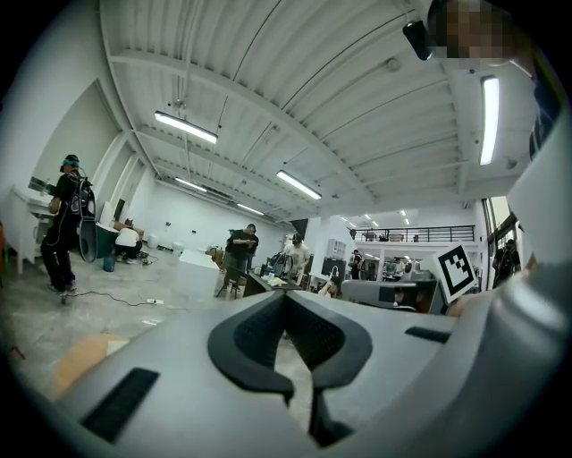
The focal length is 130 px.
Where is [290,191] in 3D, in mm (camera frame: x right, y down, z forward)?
(163, -1006, 3841)

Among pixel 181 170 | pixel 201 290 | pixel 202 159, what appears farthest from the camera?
pixel 181 170

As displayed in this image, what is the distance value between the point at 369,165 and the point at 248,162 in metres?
2.449

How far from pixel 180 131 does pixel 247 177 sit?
5.979ft

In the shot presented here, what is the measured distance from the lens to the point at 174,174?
3704 mm

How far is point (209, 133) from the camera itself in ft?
5.521

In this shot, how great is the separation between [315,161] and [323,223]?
2265mm

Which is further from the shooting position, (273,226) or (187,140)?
(273,226)

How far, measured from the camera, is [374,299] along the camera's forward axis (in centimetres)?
15.2

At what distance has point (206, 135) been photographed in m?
1.694

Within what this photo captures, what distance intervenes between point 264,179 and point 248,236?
153.3 centimetres

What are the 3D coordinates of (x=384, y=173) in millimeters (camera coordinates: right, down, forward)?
(1836, -963, 2055)

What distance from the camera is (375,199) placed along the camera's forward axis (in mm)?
2891

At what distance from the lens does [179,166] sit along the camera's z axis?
11.318 ft

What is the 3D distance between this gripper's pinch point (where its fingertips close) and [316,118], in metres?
2.041

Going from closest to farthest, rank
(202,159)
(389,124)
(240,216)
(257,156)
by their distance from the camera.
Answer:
(389,124) → (257,156) → (202,159) → (240,216)

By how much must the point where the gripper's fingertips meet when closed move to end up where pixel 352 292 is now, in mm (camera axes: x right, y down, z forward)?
(92, 44, 65)

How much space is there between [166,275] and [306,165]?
367.7cm

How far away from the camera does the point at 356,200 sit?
3.335 m

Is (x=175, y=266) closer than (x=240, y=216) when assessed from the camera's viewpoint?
Yes

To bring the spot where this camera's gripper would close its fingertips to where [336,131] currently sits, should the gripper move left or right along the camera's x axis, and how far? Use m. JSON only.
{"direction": "right", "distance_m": 0.713}

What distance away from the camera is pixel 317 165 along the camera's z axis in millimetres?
2422

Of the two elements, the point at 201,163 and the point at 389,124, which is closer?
the point at 389,124

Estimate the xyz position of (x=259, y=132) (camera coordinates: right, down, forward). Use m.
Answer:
(-0.403, -1.532, 1.936)

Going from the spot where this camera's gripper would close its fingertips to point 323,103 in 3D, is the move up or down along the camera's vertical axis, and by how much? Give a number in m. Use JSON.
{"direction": "up", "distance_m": 1.509}

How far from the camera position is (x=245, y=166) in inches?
119.62

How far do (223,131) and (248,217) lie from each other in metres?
3.558
